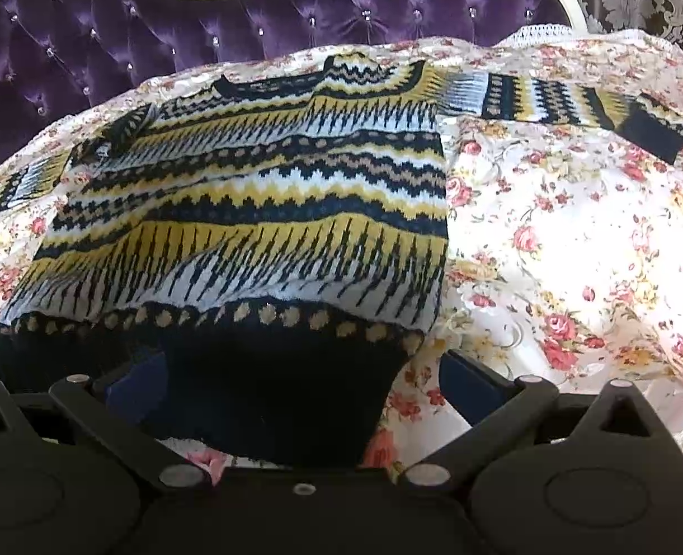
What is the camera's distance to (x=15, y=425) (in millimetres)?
59

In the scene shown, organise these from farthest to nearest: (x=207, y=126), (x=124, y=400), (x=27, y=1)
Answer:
(x=27, y=1) > (x=207, y=126) > (x=124, y=400)

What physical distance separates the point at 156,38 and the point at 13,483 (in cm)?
86.1

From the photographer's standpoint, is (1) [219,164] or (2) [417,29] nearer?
(1) [219,164]

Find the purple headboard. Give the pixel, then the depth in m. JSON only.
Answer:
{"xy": [246, 25], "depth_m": 0.662}

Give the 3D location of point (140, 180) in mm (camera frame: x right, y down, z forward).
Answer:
(-210, -101, 395)

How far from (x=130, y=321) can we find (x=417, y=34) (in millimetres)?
642

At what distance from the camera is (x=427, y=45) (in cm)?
58.9

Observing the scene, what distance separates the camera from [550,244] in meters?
0.28

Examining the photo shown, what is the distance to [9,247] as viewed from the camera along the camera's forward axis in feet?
1.19

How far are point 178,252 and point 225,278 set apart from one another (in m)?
0.06

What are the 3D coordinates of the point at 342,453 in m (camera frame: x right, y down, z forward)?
(0.002, 0.081, 0.181)

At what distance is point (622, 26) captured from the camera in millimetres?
561

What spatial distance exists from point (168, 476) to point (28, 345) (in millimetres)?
276

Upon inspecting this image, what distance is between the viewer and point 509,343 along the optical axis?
230mm

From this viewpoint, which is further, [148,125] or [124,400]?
[148,125]

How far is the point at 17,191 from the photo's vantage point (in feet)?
1.49

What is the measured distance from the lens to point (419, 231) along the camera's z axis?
0.28 meters
